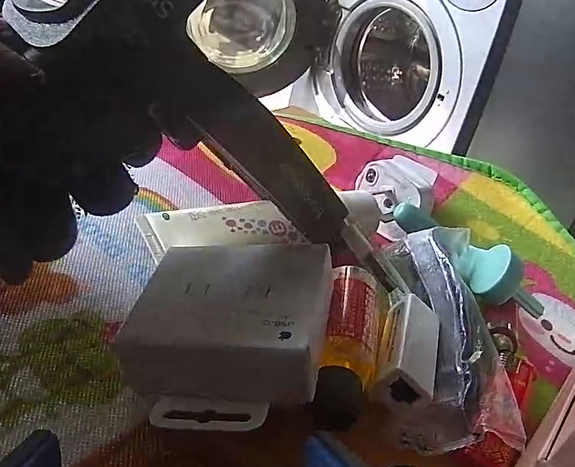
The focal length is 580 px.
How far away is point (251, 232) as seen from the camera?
0.24 m

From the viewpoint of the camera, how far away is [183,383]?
7.14 inches

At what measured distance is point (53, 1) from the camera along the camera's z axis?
0.16 m

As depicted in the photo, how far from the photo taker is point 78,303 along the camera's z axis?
0.742ft

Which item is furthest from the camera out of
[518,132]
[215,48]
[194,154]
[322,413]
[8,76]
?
[215,48]

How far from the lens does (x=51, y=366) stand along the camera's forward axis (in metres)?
0.20

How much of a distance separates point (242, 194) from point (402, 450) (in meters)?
0.18

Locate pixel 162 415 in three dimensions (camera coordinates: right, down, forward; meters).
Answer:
(-0.041, 0.061, 0.184)

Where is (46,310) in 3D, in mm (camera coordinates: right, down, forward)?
(-96, 30, 218)

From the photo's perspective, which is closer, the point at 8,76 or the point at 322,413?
the point at 8,76

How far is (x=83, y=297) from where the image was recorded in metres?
0.23

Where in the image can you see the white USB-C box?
(228,324)

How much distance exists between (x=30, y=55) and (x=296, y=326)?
122 millimetres

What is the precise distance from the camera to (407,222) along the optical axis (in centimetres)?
31.8

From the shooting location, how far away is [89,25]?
15.8 cm

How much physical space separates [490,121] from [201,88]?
1.20 m

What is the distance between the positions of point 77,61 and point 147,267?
0.374 feet

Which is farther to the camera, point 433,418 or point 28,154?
point 433,418
